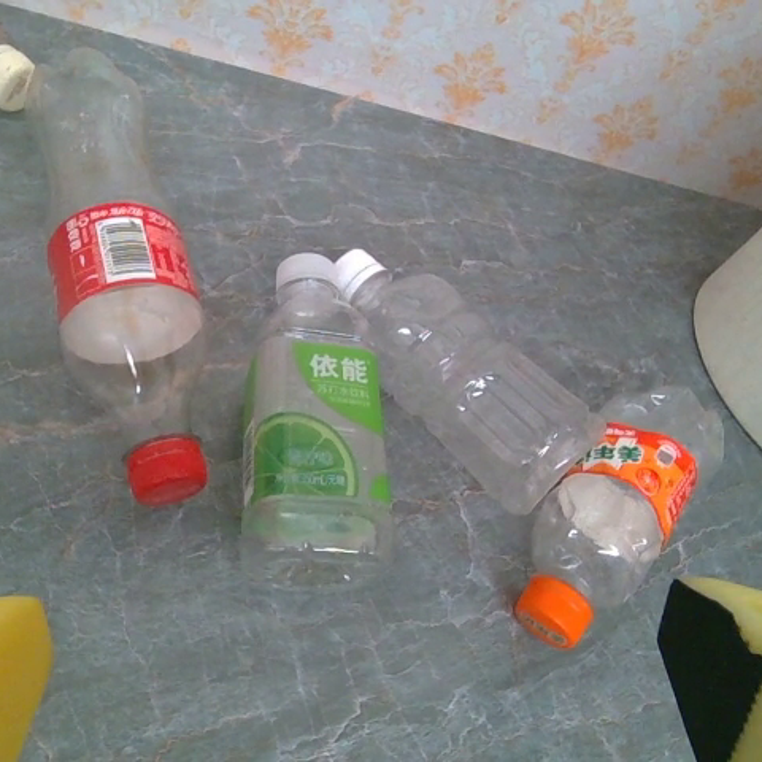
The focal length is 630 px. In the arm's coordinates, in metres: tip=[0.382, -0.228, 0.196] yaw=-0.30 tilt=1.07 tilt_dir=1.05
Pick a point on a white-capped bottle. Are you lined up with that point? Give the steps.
White-capped bottle: pixel (315, 469)
Where the gripper would land if lowered straight down: (190, 718)
Error right in the picture: about 0.030 m
Error up in the picture: about 0.083 m
Picture right, in the arm's axes = (cos(yaw), sin(yaw)) = (cos(-0.30), sin(-0.30)) = (0.955, -0.296)
Picture up, in the arm's axes = (-sin(yaw), cos(yaw)) = (0.296, 0.955)
Move = error right * picture right + error up * picture up = 0.030 * (0.955, -0.296) + 0.083 * (0.296, 0.955) = (0.053, 0.070) m
New position = tip + move = (0.382, -0.228) + (0.053, 0.070) = (0.435, -0.158) m
Distance to move = sqrt(0.053^2 + 0.070^2) = 0.088 m
Lined up (within 0.02 m)? 0.088 >= 0.02, so no
